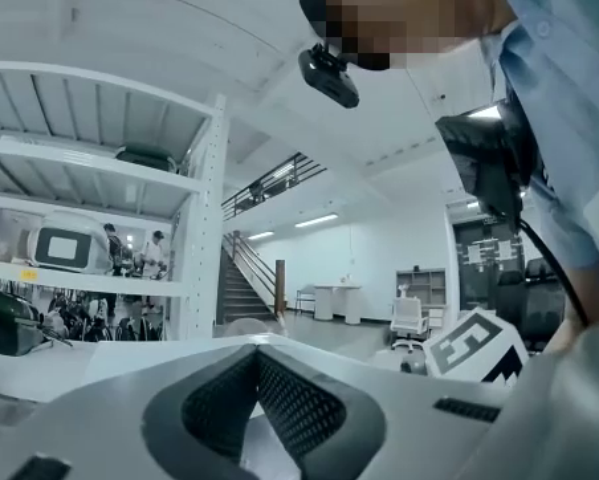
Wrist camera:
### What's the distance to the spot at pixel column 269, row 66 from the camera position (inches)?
59.4 in, roughly.

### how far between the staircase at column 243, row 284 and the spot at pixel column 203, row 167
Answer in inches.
Around 145.8 in.

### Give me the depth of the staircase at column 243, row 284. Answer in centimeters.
I'd say 414.5 cm.

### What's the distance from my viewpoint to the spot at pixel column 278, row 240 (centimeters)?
558.3 cm.

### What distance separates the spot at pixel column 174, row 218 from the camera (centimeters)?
Around 108.3 cm.

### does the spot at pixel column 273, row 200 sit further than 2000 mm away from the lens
Yep.

